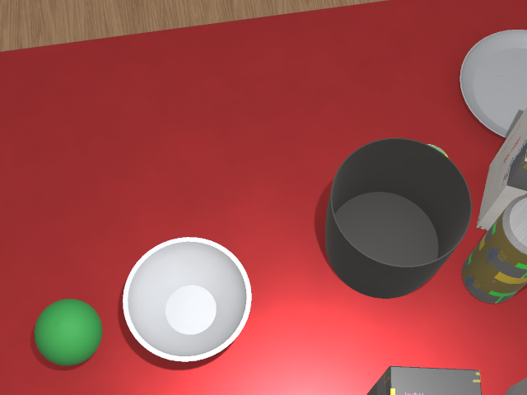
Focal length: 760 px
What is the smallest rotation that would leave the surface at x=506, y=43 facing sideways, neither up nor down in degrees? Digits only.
62
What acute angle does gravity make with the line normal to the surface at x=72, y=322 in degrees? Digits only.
20
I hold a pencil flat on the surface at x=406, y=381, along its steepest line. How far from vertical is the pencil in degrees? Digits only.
90
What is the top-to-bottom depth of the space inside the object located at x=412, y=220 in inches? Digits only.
4.0
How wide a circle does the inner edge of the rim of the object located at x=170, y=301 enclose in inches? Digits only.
4.0
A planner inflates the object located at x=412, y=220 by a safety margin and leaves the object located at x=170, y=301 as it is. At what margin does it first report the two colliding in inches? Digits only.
3.0
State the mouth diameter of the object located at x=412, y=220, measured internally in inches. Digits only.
4.5
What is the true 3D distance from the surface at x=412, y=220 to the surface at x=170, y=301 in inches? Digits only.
9.5
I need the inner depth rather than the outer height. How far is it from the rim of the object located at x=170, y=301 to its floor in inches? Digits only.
1.6
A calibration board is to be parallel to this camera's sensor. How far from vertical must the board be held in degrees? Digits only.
66
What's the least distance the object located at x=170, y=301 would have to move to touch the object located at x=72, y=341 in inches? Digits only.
1.0
